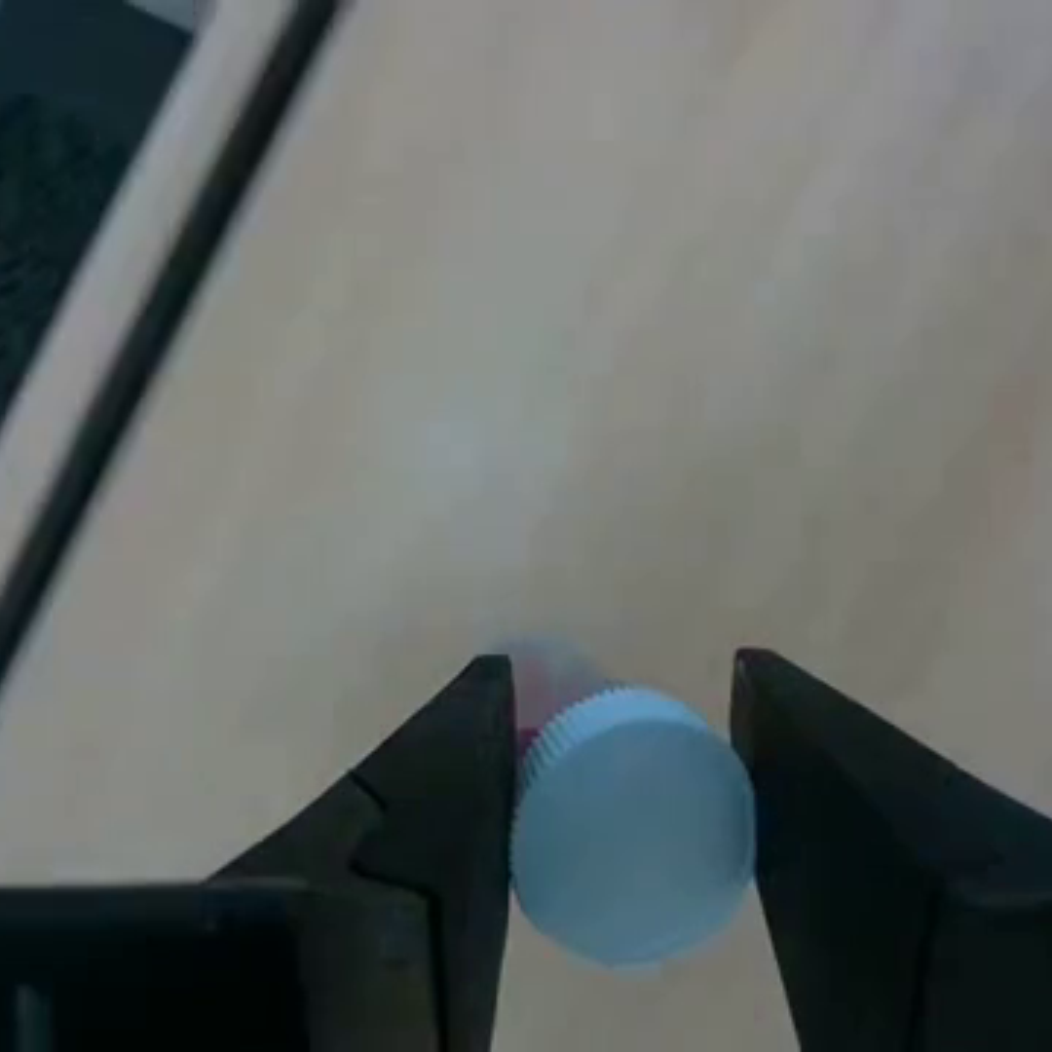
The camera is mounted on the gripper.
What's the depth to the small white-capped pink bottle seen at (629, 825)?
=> 9.3 centimetres.
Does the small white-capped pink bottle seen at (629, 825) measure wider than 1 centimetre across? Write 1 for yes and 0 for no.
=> 1
